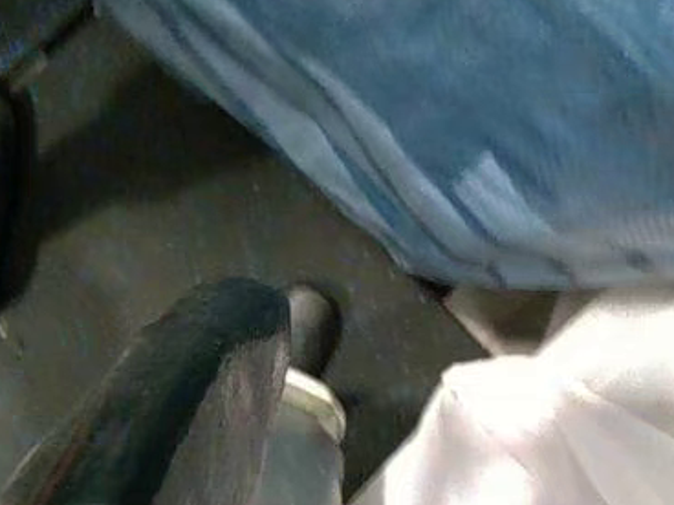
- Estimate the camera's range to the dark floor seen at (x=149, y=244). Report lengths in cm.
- Approximately 63.3 centimetres.
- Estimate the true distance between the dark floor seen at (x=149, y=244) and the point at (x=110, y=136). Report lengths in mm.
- My estimate is 92 millimetres.
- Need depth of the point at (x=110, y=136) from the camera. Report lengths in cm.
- The depth is 63.0 centimetres.
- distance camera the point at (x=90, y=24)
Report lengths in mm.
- I'd say 623 millimetres.
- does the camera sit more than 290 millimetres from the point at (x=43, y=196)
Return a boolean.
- true
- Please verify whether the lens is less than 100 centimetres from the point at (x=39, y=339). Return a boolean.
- true
